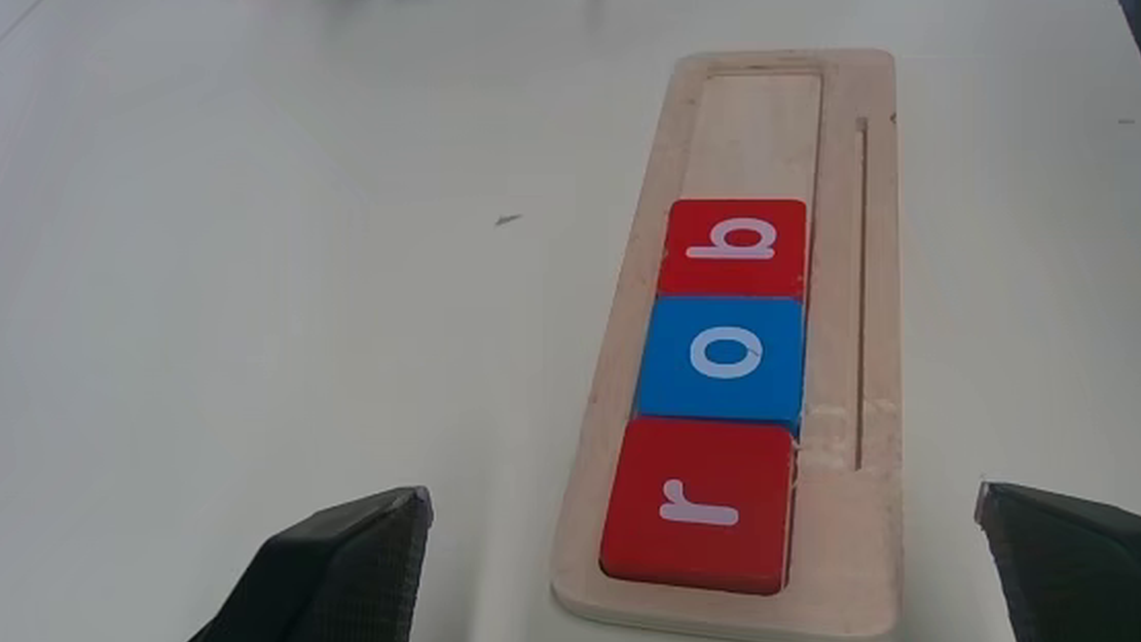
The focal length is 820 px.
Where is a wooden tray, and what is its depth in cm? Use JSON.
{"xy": [757, 126], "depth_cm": 20.6}
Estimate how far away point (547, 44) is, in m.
0.245
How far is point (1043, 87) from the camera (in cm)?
20.7
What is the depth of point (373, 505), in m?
0.094
